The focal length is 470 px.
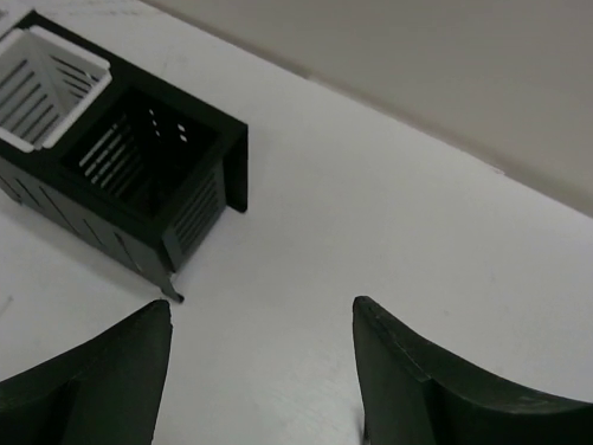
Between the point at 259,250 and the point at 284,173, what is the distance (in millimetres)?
83

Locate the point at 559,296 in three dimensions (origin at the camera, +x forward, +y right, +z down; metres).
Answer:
(0.427, 0.238, 0.067)

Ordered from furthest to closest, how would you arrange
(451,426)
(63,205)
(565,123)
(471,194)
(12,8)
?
(471,194) → (565,123) → (12,8) → (63,205) → (451,426)

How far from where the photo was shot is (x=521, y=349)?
1.319 ft

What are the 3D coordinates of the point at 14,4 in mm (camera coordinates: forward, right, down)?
(341, -207, -160)

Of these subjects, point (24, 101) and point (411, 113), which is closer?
point (24, 101)

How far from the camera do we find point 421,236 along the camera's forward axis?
0.439 meters

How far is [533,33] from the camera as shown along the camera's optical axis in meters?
0.359

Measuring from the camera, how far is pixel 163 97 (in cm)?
31.8

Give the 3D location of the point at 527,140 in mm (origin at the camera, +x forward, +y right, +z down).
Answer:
(445, 214, -76)

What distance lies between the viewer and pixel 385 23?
0.413m

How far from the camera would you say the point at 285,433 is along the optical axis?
13.95 inches

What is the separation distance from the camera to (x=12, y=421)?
2.29 inches

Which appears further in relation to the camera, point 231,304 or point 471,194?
point 471,194

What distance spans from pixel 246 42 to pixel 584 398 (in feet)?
1.539

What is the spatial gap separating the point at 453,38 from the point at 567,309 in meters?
0.257

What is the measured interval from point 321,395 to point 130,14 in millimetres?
448

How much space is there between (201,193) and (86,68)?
0.406 feet

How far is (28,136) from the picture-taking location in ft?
1.247

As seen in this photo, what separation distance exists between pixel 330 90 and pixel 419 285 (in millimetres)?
224

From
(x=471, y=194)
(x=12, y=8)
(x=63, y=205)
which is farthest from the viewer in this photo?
(x=471, y=194)

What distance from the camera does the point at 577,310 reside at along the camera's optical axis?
0.423 m

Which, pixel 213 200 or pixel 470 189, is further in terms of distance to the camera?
pixel 470 189
